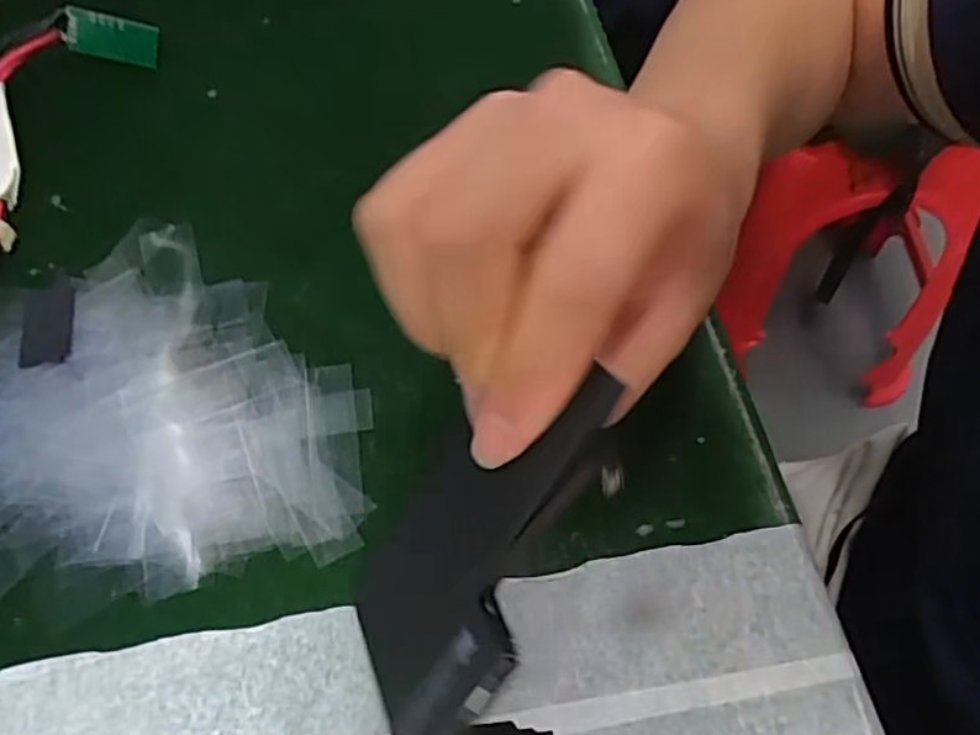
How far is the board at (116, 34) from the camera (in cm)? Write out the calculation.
Endpoints: (62, 26), (159, 49)
True size ≈ 4.5 cm
Size in pixels = √((159 − 62)² + (49 − 26)²) = 100 px
Focal length ≈ 760 px
Distance from the camera = focal length × true size / size in pixels = 760 × 4.5 / 100 = 34.2 cm
